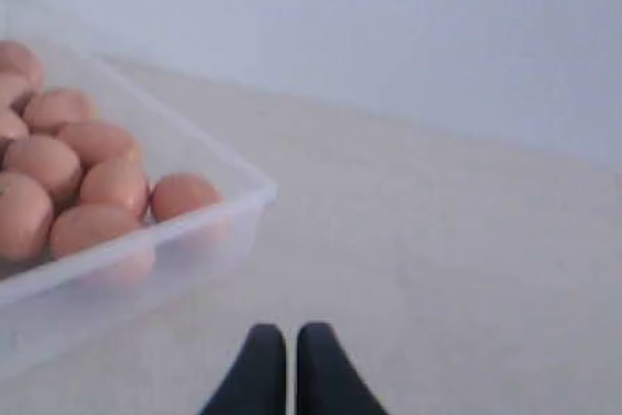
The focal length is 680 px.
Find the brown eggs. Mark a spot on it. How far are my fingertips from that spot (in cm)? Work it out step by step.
Where the fingertips would meet: pixel (296, 369), depth ≈ 12.0 cm
Brown eggs: pixel (13, 210), depth ≈ 36.9 cm
Forward = object depth - fingertip depth = 36.9 - 12.0 = 24.9 cm
Right of the fingertips ≈ -15.4 cm
Down from the fingertips ≈ -2.0 cm
Total distance = √(forward² + right² + down²) = √(24.9² + (-15.4)² + (-2.0)²) = 29.3 cm
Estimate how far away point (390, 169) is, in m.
0.624
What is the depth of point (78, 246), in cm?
36.5
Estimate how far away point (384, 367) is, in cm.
40.6
